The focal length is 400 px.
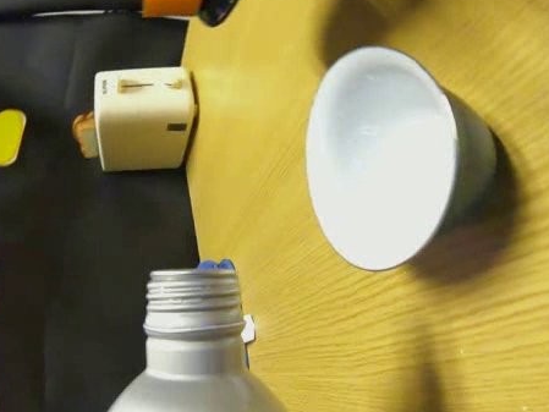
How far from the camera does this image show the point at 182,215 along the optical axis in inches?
26.27

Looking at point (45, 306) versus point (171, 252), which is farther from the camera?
point (171, 252)

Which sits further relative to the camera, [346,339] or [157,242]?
[157,242]

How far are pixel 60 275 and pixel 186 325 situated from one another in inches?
19.98

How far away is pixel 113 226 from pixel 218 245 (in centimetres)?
19.8

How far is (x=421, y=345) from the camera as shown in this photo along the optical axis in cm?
17.0

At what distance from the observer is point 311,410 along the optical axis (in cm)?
25.4

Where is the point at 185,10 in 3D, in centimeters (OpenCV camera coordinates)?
(-4.1, -12.6, 18.9)

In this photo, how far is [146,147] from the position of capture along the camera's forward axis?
63.9 centimetres

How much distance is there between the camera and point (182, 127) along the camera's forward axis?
622 millimetres

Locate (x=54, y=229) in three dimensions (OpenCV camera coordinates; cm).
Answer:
(-33.9, 2.8, 53.9)

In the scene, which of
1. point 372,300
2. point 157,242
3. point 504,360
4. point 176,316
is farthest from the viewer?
point 157,242

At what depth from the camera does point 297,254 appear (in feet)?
1.01

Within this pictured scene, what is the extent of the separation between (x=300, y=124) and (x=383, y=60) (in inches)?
7.24

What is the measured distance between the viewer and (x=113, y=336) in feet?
1.58

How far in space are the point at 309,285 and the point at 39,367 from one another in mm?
396

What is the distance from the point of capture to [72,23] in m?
0.63

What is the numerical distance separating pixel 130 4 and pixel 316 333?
73.0 cm

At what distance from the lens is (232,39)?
0.46 meters

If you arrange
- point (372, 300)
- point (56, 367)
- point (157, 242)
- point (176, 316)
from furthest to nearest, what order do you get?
point (157, 242), point (56, 367), point (372, 300), point (176, 316)

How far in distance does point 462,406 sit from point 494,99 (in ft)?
0.48

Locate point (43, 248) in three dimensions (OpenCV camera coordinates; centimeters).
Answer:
(-34.5, 6.0, 51.2)

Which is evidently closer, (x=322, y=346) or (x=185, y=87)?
(x=322, y=346)
